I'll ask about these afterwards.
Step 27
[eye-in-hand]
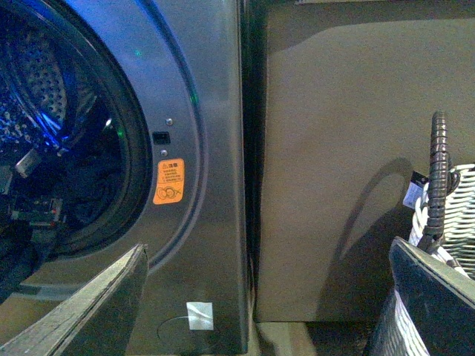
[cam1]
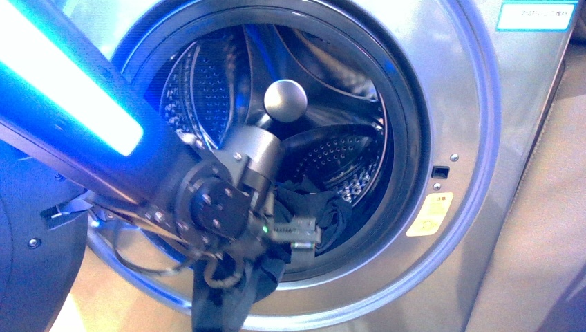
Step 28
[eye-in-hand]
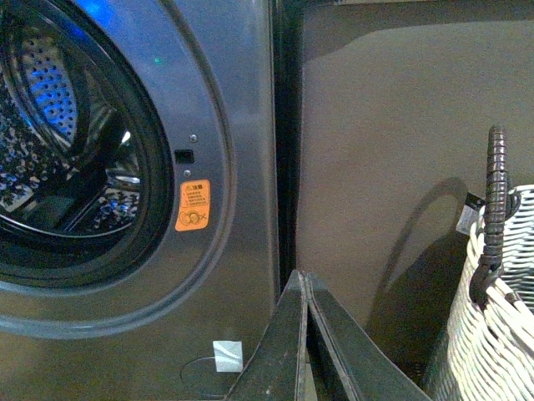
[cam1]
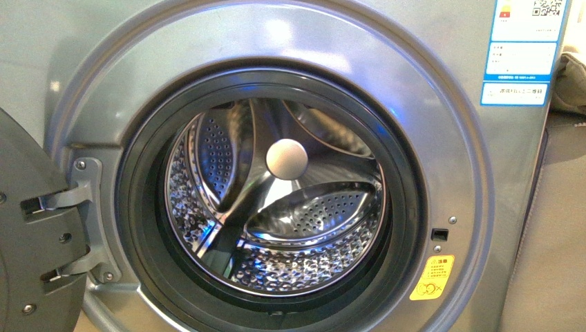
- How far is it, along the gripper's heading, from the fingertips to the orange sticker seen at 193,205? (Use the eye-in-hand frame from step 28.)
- 23.1 cm
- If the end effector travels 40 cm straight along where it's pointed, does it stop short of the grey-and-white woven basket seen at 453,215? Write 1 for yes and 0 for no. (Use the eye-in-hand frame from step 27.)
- 0
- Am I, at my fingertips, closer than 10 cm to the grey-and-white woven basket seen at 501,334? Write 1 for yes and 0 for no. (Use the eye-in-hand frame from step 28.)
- 0
